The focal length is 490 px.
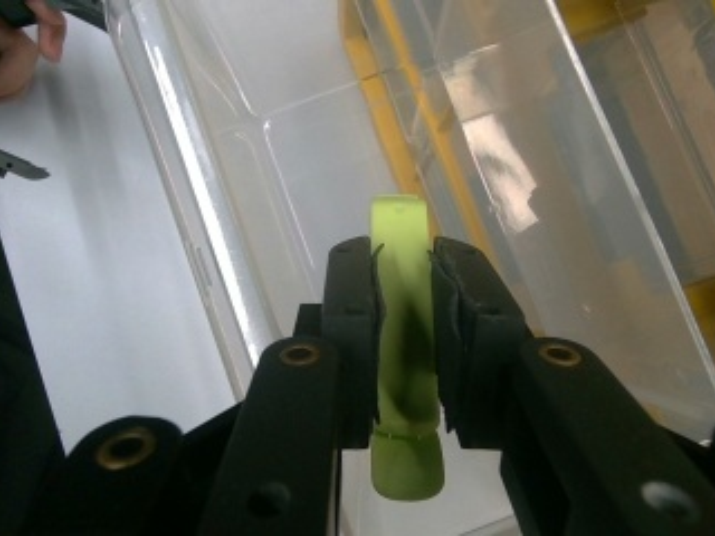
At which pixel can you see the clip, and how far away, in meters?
[401,269], 0.093 meters

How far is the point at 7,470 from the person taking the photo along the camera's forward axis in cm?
40.4

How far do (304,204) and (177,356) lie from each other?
0.150 metres

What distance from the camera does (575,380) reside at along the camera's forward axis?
65mm

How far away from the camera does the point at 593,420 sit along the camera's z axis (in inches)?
2.25

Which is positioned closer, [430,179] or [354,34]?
[430,179]

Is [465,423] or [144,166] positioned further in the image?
[144,166]

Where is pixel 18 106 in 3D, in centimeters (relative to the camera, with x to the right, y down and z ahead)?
(-26.4, -12.7, 38.0)

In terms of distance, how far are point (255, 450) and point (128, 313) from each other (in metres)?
0.355

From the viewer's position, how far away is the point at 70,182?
37.6cm

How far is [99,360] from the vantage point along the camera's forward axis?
0.365 metres

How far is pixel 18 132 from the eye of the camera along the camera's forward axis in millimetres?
378

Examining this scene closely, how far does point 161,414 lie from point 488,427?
340 mm

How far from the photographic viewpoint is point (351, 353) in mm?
75

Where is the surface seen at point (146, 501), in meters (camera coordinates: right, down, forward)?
(-0.022, 0.024, 0.050)

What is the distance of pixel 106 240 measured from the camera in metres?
0.373

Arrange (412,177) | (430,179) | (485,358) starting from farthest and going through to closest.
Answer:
1. (412,177)
2. (430,179)
3. (485,358)

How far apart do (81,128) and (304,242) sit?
19.7 cm
